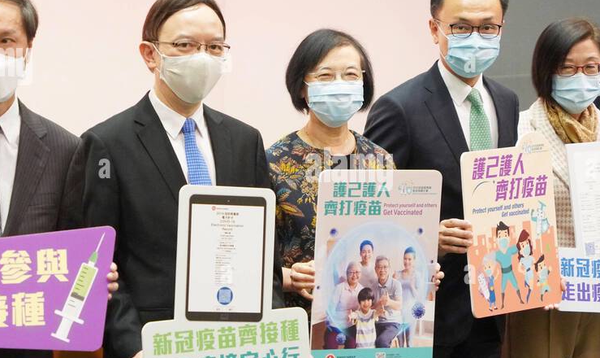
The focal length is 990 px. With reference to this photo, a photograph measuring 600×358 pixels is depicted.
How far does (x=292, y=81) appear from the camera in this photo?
300 cm

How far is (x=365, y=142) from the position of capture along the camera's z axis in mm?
3000

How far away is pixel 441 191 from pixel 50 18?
3.82m

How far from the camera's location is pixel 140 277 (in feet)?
8.53

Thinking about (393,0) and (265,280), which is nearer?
(265,280)

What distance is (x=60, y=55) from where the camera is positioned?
616cm

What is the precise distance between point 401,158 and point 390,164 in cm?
15

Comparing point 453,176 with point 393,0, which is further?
point 393,0

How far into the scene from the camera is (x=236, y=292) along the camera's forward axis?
8.50 feet

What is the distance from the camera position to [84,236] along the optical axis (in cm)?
248

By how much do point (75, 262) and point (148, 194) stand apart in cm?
26

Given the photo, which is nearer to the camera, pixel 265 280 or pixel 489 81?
pixel 265 280

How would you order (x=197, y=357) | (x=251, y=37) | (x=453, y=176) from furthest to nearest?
(x=251, y=37) > (x=453, y=176) > (x=197, y=357)

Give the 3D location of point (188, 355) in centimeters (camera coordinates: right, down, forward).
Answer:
(-28, 45, 252)

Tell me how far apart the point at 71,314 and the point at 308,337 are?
62 cm

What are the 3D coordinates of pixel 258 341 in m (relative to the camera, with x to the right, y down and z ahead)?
(-0.11, 0.43, 2.61)

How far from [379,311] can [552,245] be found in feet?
2.16

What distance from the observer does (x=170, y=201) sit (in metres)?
2.61

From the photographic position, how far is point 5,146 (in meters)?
2.64

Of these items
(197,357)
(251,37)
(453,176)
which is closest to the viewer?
(197,357)

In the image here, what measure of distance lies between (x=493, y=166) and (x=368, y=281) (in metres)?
0.55

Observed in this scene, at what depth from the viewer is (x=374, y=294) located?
9.23ft

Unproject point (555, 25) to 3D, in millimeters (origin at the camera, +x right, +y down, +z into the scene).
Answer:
(867, -519, 3341)
